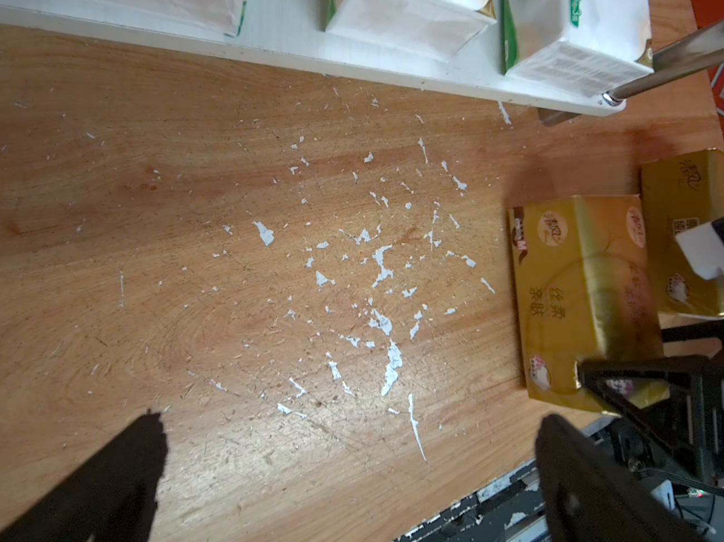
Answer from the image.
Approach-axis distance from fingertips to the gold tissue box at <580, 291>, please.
Counting only the direction the gripper points, the gold tissue box at <580, 291> is ahead of the jaw tips by 170 millimeters.
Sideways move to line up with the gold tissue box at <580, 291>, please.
Taken left-right from the claw, the gold tissue box at <580, 291> is located 181 millimeters right.
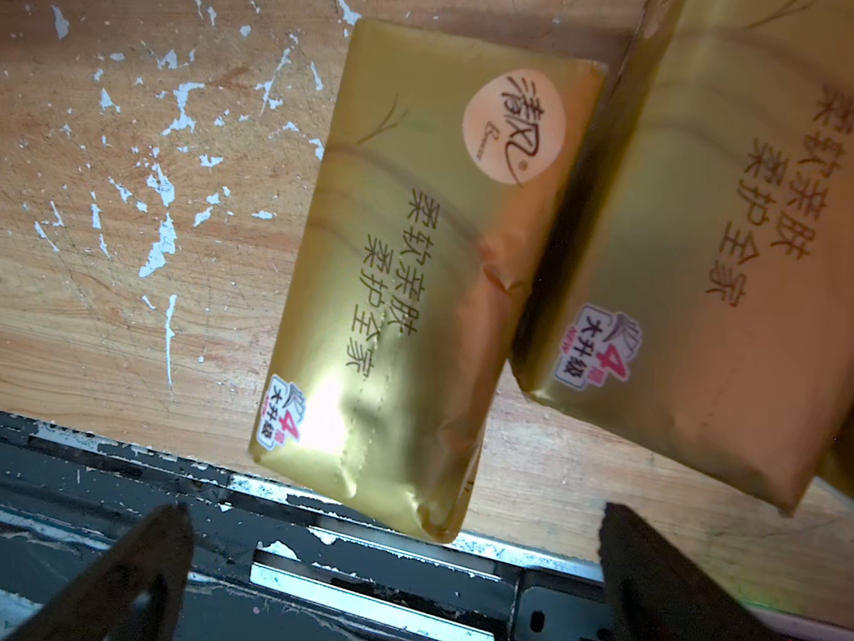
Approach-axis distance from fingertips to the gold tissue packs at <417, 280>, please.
Counting only the direction the gripper points, the gold tissue packs at <417, 280> is ahead of the jaw tips by 56 millimeters.
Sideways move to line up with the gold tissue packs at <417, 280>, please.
Taken left-right from the claw, the gold tissue packs at <417, 280> is located 4 millimeters right.
